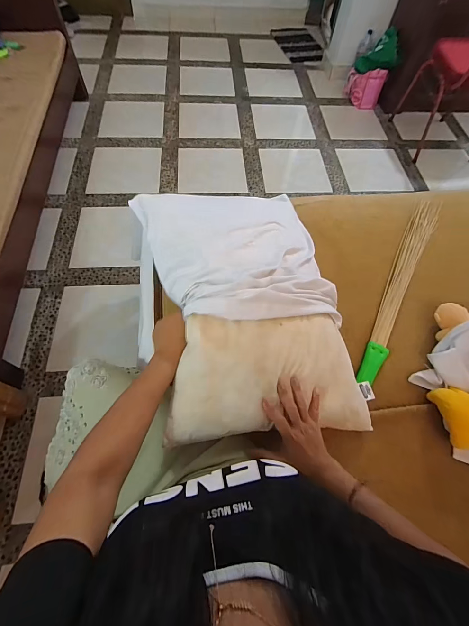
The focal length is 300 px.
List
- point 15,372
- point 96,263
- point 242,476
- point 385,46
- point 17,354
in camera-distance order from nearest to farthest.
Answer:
point 242,476 → point 15,372 → point 17,354 → point 96,263 → point 385,46

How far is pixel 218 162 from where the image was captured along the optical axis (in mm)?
2018

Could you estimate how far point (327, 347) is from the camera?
60.1cm

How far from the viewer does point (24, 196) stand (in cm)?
127.9

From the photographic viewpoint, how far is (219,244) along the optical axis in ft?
2.046

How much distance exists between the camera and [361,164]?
2.049 metres

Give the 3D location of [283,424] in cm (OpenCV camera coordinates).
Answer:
(8.4, 19.3, 52.4)

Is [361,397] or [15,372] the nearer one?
[361,397]

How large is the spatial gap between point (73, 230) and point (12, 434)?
39.40 inches

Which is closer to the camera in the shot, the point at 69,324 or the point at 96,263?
the point at 69,324

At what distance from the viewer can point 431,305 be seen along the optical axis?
795 millimetres

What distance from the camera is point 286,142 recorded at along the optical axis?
6.726 ft

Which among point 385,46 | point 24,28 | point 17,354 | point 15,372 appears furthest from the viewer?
point 385,46

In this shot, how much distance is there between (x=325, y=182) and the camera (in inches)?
74.58

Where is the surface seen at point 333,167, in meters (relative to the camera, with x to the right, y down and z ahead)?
(0.645, -0.946, 1.961)

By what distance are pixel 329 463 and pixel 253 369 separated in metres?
0.206

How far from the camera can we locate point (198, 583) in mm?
219

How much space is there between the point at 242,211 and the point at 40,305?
3.650 ft

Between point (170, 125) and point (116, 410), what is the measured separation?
7.107ft

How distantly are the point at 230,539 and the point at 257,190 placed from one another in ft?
5.879

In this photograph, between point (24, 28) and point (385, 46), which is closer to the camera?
point (24, 28)

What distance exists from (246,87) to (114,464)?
9.250 feet

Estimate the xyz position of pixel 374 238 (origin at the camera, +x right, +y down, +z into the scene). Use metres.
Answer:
(0.433, -0.230, 0.930)
